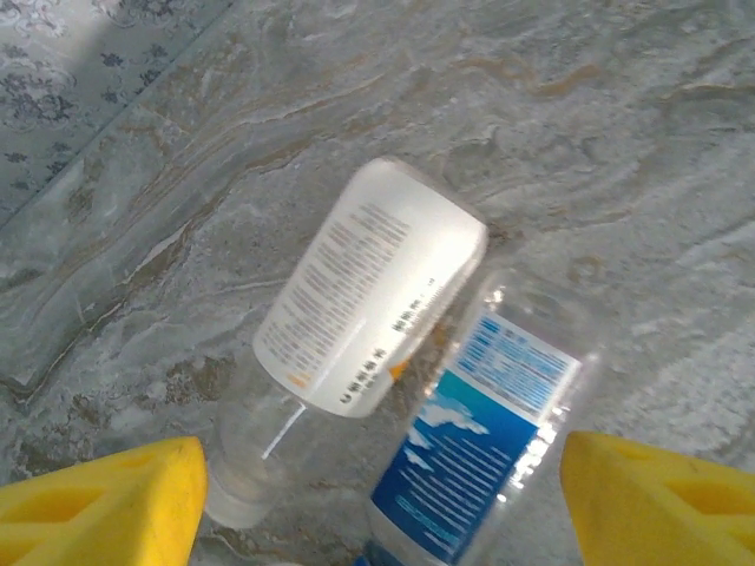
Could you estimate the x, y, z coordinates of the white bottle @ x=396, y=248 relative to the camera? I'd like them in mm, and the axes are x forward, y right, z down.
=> (179, 7, -14)
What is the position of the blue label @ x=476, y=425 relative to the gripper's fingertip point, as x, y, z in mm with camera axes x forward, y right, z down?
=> (77, 35, 17)
